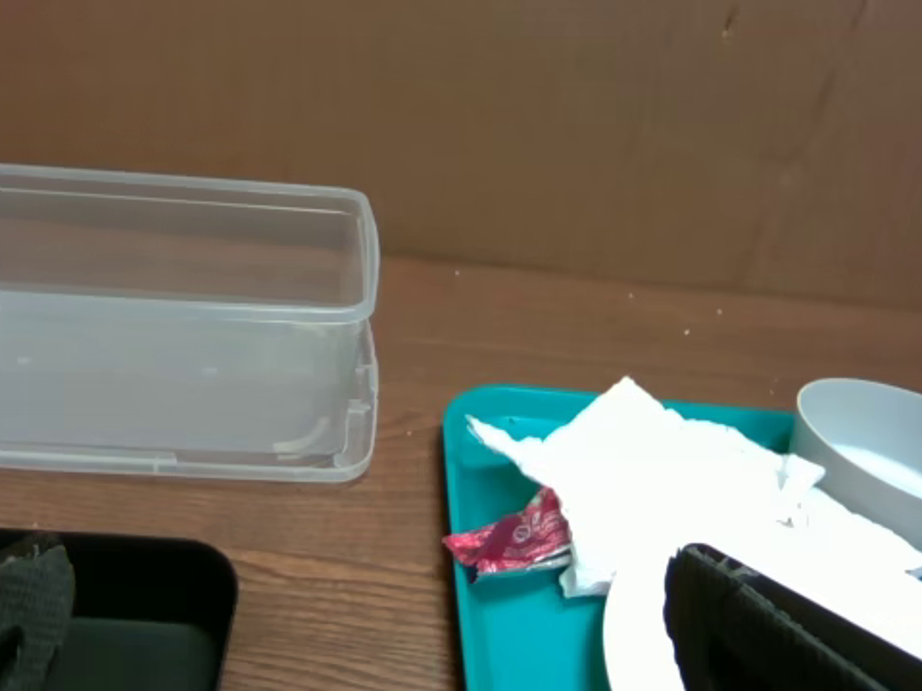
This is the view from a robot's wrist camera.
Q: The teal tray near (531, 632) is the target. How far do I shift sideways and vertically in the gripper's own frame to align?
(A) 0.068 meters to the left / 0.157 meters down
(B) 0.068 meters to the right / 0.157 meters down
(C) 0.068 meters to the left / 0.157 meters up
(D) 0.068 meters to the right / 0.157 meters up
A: B
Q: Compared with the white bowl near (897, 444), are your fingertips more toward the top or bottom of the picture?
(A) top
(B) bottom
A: B
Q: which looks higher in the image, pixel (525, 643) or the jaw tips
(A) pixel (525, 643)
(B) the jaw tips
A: B
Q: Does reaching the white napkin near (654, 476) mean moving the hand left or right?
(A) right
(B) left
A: A
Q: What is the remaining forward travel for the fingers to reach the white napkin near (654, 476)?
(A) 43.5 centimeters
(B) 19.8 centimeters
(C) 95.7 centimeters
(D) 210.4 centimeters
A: B
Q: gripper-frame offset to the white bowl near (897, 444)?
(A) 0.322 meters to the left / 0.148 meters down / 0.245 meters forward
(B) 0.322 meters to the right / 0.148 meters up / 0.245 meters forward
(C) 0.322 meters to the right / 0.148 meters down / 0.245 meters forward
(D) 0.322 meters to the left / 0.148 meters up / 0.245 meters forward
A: C
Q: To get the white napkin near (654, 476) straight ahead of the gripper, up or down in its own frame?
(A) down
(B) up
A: A
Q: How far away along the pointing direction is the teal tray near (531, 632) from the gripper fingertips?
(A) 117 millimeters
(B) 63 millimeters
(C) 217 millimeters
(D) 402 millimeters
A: A
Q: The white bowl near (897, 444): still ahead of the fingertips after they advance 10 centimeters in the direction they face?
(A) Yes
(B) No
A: A
